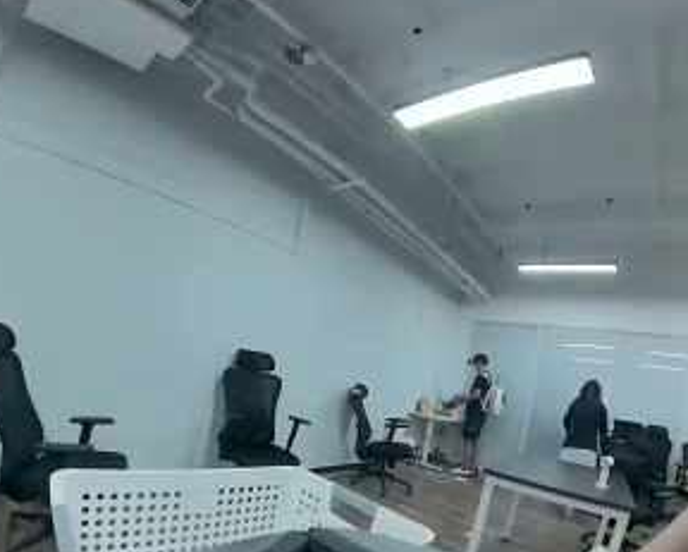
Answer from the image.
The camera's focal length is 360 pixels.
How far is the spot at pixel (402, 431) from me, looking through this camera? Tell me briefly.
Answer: Around 14.4 ft.
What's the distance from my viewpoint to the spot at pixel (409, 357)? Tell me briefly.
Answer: Around 15.9 ft.
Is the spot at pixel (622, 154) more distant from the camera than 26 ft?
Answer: nope
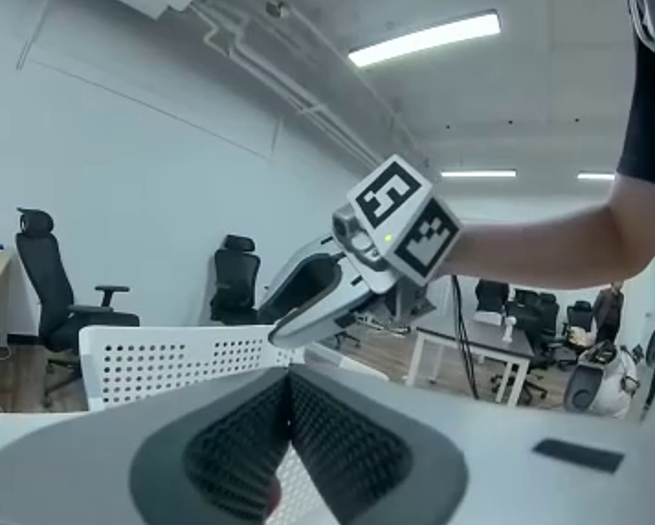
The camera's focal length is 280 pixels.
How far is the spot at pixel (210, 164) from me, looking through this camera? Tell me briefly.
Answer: Around 8.2 ft.
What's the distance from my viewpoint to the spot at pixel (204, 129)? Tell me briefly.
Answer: Around 7.8 ft.
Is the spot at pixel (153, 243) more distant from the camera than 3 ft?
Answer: yep
